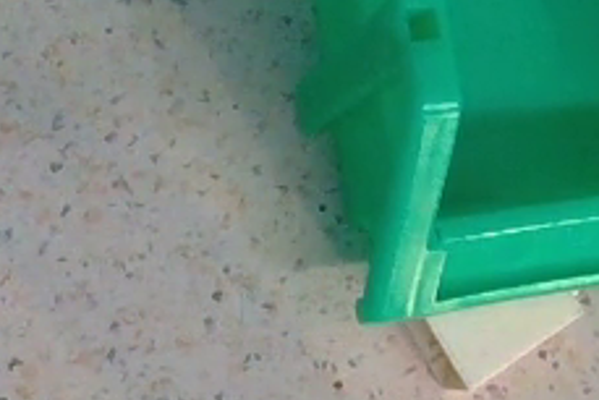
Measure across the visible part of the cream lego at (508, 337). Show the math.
Actual size ~ 4.1 cm
Opposite edges: (424, 362), (580, 317)
Apparent size = sqrt((580 - 424)**2 + (362 - 317)**2) = 162 px
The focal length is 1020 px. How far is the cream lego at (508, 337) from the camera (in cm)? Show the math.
Depth = focal length * actual size / apparent size = 1020 * 4.1 / 162 = 25.8 cm
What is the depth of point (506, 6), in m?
0.287
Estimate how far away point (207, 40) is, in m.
0.273
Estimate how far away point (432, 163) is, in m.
0.206
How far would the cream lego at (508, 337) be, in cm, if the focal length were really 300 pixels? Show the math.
Depth = focal length * actual size / apparent size = 300 * 4.1 / 162 = 7.6 cm
